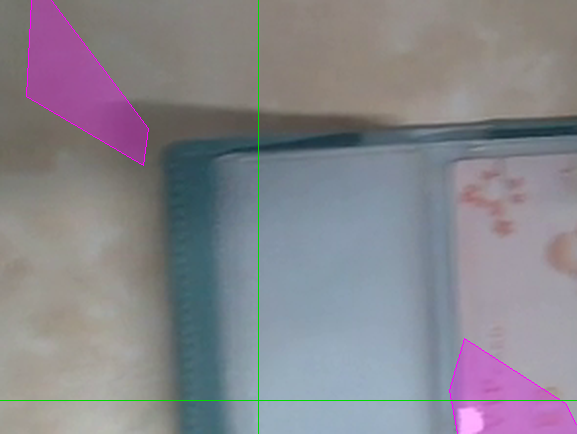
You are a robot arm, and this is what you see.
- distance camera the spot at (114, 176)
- 21.0 cm.
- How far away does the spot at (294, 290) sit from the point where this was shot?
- 20.0 cm.
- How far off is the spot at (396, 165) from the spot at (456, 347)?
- 5.6 cm.
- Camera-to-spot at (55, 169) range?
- 20.8 cm.
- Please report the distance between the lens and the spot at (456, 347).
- 22.0 cm.
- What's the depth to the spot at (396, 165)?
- 21.1 cm.
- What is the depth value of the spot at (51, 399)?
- 21.2 cm.
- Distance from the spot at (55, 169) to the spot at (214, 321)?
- 6.0 cm.
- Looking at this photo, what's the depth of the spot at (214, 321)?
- 19.4 cm.
